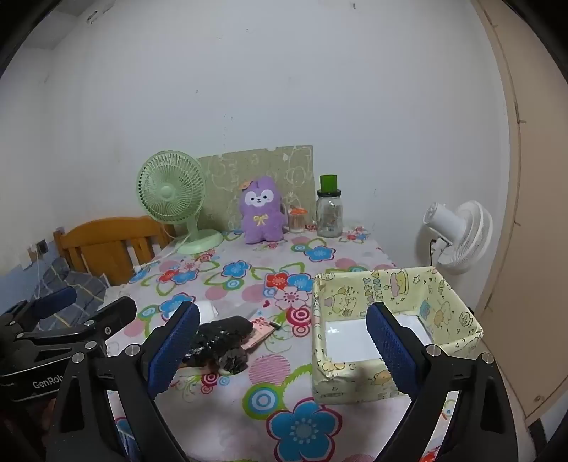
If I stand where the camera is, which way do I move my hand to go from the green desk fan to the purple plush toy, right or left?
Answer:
right
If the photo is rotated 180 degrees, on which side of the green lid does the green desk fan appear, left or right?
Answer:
right
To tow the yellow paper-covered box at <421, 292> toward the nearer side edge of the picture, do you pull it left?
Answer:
no
